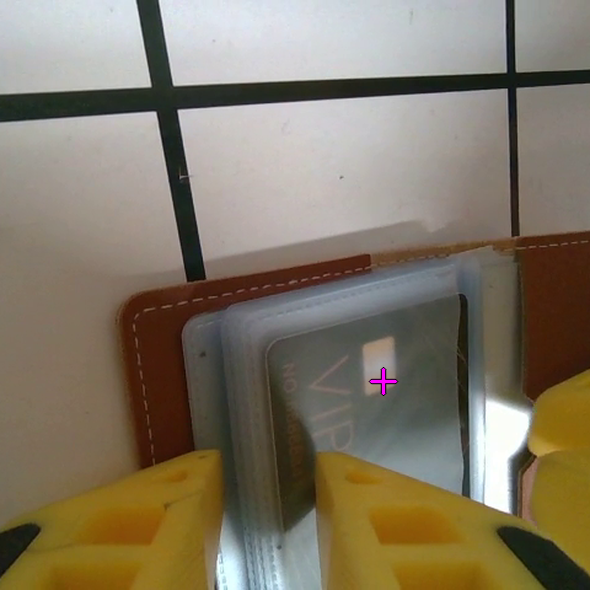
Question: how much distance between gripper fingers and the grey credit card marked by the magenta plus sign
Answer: approximately 3.2 cm

